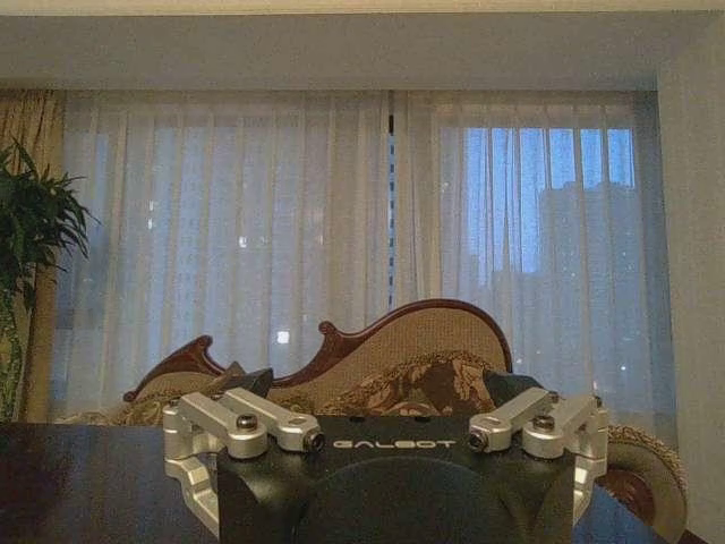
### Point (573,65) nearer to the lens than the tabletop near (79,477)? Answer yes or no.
No.

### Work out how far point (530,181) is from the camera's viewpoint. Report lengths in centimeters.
Approximately 267.6 centimeters.

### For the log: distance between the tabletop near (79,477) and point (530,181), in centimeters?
Approximately 268.4 centimeters.

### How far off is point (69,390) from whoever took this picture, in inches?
Approximately 102.2 inches.

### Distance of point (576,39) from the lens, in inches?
Approximately 77.5 inches.

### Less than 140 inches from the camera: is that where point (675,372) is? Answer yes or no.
Yes.

